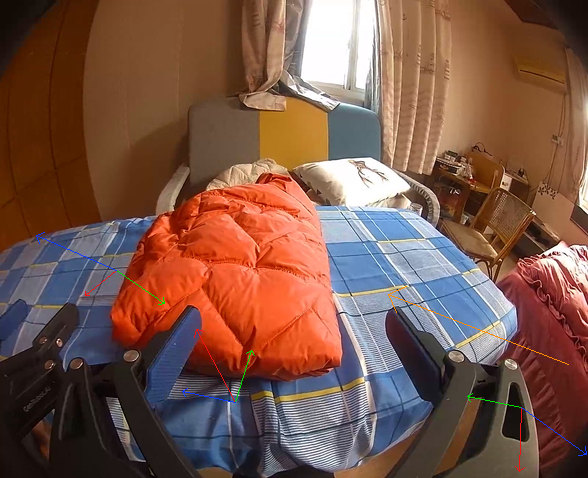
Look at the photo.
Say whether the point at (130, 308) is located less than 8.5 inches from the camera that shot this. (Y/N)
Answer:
Y
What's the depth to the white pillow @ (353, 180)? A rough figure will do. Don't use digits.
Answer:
Thirty-five inches
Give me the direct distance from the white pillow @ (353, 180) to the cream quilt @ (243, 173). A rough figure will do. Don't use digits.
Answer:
Eighteen inches
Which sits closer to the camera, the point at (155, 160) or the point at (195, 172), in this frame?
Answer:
The point at (195, 172)
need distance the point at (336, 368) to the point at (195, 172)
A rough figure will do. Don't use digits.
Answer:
Forty-three inches
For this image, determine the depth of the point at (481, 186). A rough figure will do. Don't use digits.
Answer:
Fifty inches
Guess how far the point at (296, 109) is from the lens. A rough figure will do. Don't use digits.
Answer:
Forty-one inches
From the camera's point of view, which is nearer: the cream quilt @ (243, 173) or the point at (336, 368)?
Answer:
The point at (336, 368)
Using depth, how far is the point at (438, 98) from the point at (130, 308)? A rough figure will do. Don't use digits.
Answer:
Seventy-four inches
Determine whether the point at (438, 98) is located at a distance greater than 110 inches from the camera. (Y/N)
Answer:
N
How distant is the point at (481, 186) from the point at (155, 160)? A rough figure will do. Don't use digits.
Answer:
Ninety-three inches
